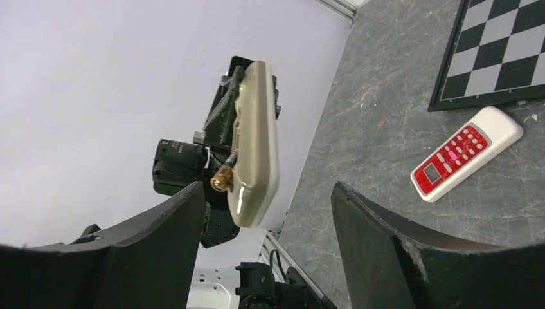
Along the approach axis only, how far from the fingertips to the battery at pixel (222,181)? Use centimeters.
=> 0.9 cm
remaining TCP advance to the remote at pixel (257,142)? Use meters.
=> 0.024 m
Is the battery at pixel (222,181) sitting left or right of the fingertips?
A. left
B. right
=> A. left
